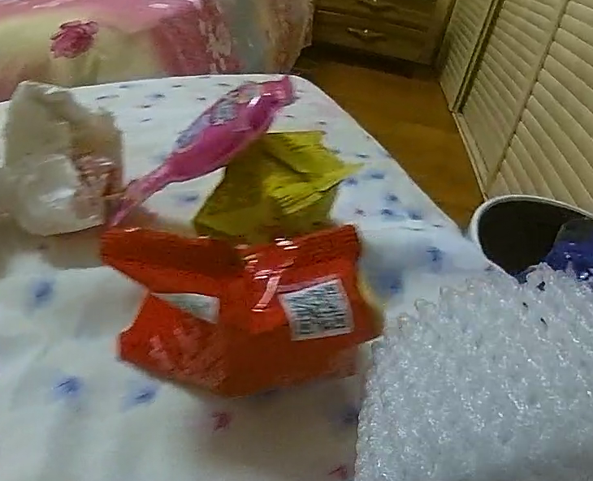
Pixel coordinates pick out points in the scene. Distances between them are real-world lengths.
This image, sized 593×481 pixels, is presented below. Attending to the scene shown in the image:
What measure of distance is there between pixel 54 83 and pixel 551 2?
1.21 meters

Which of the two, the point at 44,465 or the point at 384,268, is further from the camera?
the point at 384,268

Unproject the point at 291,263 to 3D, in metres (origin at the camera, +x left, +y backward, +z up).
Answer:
(0.001, -0.141, -0.006)

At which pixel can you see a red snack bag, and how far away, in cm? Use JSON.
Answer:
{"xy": [252, 311], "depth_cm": 13.1}

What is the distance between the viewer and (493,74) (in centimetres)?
158.6

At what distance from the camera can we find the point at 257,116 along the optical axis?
192 millimetres

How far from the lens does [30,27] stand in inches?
23.71

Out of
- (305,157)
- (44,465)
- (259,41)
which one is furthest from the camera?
(259,41)

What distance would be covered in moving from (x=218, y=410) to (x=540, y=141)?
44.35 inches

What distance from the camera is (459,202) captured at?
1.34m

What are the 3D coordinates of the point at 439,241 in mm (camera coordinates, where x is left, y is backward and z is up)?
(-71, -245, 1)

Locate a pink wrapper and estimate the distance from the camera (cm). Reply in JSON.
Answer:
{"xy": [219, 136], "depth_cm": 19.2}

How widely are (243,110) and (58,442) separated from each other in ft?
0.44

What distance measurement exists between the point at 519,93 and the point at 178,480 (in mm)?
1405

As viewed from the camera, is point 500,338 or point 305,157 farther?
point 305,157

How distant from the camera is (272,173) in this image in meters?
0.20

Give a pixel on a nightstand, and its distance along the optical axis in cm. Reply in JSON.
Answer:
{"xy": [378, 10], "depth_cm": 215.6}

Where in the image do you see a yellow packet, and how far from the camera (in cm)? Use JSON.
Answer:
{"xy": [276, 185], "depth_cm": 19.0}

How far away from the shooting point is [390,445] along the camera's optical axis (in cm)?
9.6

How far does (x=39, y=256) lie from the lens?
0.21m

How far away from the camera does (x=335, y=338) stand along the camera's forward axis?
5.15 inches

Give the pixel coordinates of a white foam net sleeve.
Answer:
(524, 416)
